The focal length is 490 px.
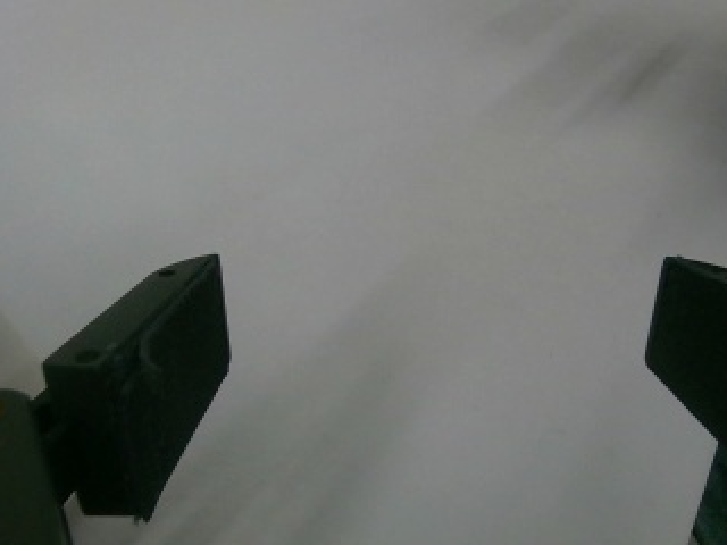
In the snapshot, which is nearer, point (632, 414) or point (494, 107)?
point (632, 414)

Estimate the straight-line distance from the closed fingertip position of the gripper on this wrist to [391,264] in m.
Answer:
0.09

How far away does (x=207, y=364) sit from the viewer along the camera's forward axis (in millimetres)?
88

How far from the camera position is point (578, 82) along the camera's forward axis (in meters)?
0.30

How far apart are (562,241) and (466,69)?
125mm

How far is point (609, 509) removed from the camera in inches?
6.45

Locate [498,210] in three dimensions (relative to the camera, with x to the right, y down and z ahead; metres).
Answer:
(0.064, -0.029, 0.230)

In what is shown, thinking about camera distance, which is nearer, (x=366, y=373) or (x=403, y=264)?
(x=366, y=373)

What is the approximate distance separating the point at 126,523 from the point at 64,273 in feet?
0.30

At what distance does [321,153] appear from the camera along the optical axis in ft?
0.76

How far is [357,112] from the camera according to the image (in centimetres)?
25.1

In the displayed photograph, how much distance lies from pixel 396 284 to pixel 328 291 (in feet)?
0.09

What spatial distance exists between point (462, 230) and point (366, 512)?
123 millimetres

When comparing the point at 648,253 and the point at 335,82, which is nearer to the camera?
the point at 648,253

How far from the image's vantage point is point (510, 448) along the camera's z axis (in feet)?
0.56

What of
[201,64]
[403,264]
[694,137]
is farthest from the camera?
[694,137]

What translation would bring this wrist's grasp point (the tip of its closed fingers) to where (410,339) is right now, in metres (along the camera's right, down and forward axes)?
(0.003, 0.023, 0.076)

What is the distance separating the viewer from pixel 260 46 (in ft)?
0.88

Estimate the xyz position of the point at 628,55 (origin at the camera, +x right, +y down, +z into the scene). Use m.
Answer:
(0.178, -0.146, 0.321)

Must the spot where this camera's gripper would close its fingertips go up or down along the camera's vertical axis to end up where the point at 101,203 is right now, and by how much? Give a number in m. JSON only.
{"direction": "up", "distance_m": 0.029}

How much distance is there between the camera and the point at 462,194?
23.2 cm

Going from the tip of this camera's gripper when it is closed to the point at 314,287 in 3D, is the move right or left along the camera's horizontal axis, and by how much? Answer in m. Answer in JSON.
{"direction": "left", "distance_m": 0.034}

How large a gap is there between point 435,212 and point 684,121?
191mm

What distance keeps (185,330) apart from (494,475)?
0.13m

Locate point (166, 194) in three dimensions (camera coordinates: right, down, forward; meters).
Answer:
(-0.080, -0.032, 0.205)

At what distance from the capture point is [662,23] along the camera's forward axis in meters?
0.35

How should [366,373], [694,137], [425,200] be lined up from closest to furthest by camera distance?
[366,373] → [425,200] → [694,137]
